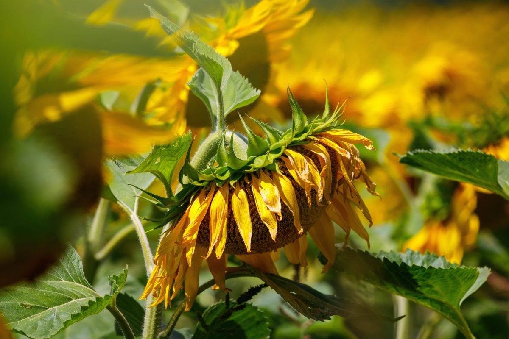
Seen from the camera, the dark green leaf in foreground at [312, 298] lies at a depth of seventy-seven centimetres.
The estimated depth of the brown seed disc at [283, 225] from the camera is seventy-four centimetres.
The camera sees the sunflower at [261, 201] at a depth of seventy-three centimetres.
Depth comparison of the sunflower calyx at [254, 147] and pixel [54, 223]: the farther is the sunflower calyx at [254, 147].
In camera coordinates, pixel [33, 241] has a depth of forty-six centimetres.
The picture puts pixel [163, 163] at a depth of seventy-four centimetres.
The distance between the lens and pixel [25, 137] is forty-six centimetres.
